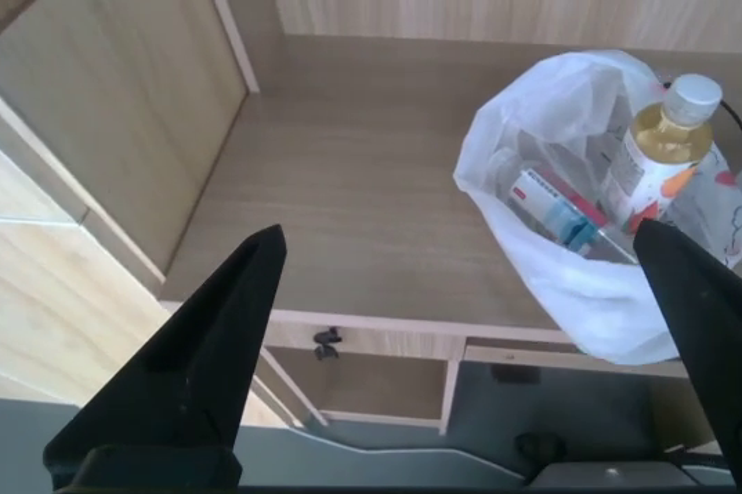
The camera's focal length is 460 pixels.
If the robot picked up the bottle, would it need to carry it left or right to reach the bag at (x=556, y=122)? left
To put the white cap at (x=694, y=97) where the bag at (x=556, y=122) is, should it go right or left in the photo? left
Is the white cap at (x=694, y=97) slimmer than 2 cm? no
